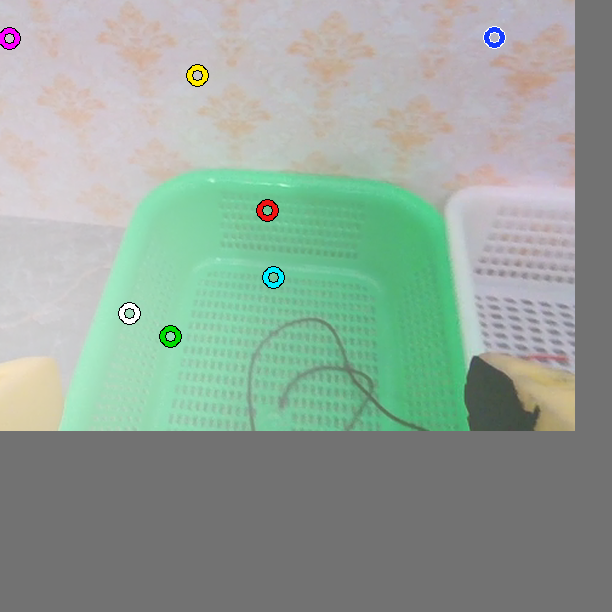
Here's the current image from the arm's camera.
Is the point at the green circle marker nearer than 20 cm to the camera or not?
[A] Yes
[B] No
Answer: B
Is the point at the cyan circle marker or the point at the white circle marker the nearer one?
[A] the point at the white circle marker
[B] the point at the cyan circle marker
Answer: A
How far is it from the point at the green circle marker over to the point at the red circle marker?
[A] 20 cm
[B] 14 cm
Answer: B
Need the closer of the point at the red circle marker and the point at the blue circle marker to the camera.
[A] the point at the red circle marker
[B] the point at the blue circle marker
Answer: B
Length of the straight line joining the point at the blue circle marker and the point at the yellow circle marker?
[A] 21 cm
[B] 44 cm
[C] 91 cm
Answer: A
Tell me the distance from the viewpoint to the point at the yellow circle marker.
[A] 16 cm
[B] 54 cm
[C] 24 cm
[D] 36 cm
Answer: D
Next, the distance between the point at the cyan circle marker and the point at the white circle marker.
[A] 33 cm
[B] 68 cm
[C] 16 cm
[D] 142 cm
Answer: C
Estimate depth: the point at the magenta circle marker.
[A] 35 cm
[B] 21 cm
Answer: A
